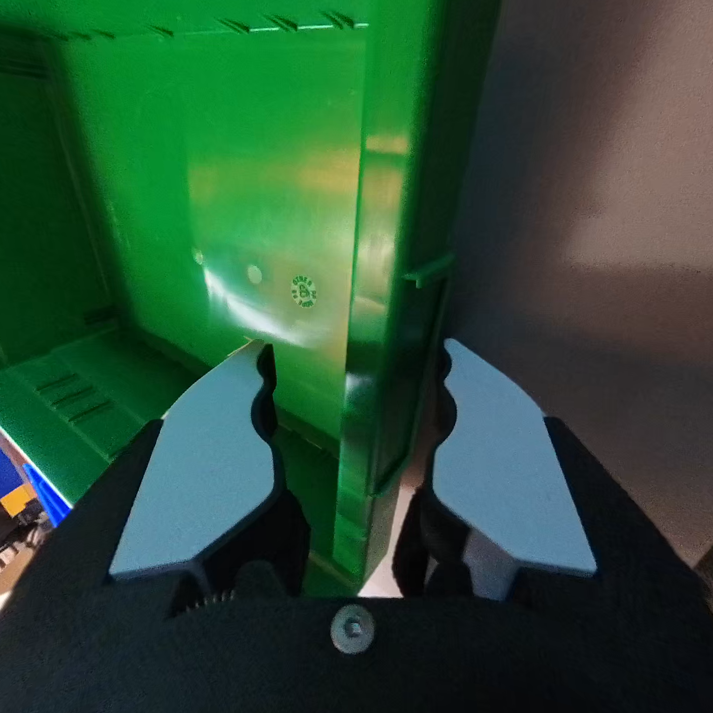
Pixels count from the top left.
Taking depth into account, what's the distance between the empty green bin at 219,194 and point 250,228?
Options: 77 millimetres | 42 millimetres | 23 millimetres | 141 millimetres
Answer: 23 millimetres
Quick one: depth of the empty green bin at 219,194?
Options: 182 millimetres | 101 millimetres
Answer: 182 millimetres
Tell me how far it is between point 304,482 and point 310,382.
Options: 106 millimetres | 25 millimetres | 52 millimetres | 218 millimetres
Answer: 52 millimetres
